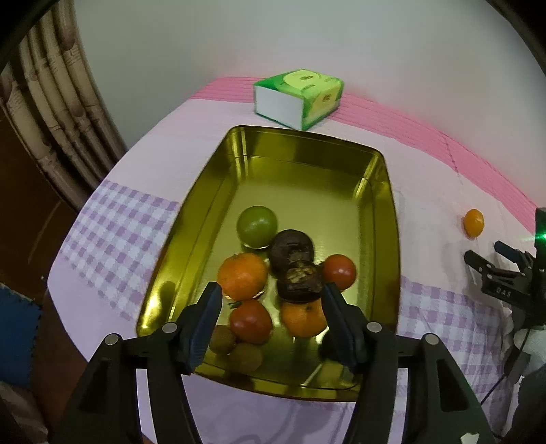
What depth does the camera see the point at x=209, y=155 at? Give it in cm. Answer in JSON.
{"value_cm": 26.5}
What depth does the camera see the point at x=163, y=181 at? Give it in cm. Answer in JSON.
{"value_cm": 24.3}
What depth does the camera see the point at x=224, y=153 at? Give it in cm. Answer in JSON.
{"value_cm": 21.6}
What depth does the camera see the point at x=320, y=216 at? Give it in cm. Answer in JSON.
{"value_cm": 21.4}
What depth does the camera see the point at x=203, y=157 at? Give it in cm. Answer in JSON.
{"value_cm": 26.3}
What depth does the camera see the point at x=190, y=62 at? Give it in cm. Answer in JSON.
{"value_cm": 40.8}
